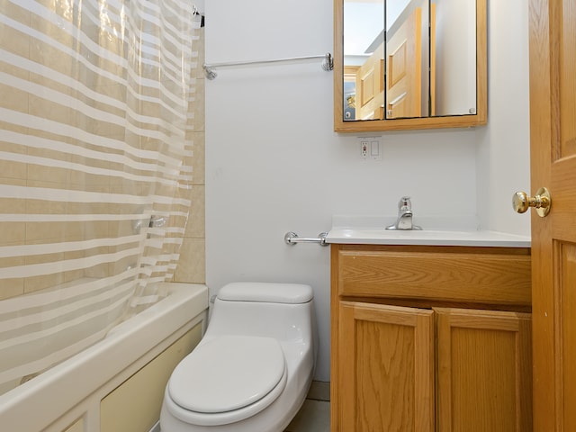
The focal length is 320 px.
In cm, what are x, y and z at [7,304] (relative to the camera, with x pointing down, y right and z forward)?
(21, -65, 74)

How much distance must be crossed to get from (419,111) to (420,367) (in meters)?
0.99

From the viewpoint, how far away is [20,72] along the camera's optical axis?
28.9 inches

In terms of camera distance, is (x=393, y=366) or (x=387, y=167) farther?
(x=387, y=167)

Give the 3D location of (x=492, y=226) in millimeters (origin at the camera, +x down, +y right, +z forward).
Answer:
(41, 805, 1258)

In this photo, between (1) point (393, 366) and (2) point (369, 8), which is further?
(2) point (369, 8)

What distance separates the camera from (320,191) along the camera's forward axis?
59.3 inches

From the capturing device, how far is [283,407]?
0.99 metres

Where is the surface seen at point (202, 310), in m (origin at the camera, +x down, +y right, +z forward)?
(0.46, -0.41, 1.56)

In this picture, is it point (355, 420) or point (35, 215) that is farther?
point (355, 420)

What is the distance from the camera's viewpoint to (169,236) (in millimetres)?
1393

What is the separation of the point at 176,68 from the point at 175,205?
60 centimetres

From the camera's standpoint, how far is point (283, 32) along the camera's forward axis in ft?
5.04

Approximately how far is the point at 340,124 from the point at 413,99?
318 millimetres

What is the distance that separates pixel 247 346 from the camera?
118 centimetres

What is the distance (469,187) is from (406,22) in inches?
29.9

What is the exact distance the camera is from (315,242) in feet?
4.88

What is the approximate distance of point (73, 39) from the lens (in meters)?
0.88

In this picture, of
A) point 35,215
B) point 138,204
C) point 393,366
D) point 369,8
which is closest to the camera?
point 35,215

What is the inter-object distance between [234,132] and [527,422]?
1509 mm

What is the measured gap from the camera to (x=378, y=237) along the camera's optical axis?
3.30 ft

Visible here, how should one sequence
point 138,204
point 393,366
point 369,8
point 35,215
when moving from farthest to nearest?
point 369,8, point 138,204, point 393,366, point 35,215

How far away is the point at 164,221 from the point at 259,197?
46 centimetres
